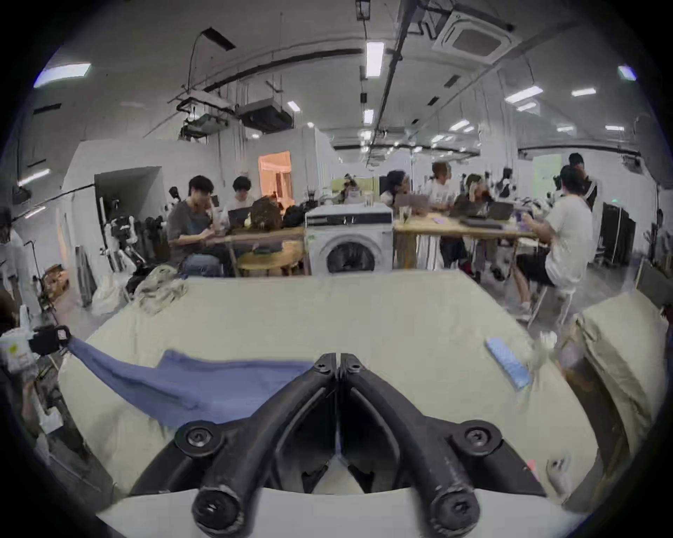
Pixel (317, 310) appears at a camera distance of 0.7 meters.
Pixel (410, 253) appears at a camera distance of 1.4 meters.
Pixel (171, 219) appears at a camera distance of 1.3 meters.
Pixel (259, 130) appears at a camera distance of 4.7 meters.
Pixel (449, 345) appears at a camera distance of 0.5 meters.
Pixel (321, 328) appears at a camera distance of 0.6 meters.
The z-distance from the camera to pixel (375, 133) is 6.4 meters.
